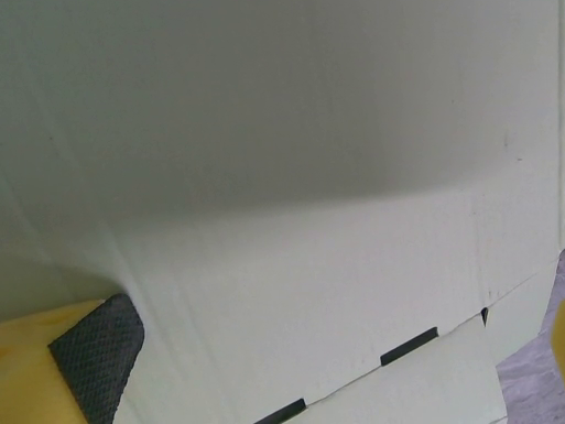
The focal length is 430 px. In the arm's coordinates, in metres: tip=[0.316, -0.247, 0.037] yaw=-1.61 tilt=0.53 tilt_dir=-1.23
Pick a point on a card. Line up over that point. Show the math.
Card: pixel (305, 116)
Where the gripper would land: (294, 274)
Gap right in the image ≈ 0.003 m
Gap up in the image ≈ 0.042 m
Image right, in the arm's axes = (cos(yaw), sin(yaw)) = (cos(-1.61), sin(-1.61)) = (-0.039, -0.999)
Image up, in the arm's axes = (-sin(yaw), cos(yaw)) = (0.999, -0.039)
Move = gap right · image right + gap up · image up = 0.003 · (-0.039, -0.999) + 0.042 · (0.999, -0.039) = (0.042, -0.005) m
Target = tip + move = (0.316, -0.247) + (0.042, -0.005) = (0.358, -0.252) m
Distance to move = √(0.042² + (-0.005)²) = 0.042 m
Lined up already (within 0.02 m)? 0.042 ≥ 0.02, so no
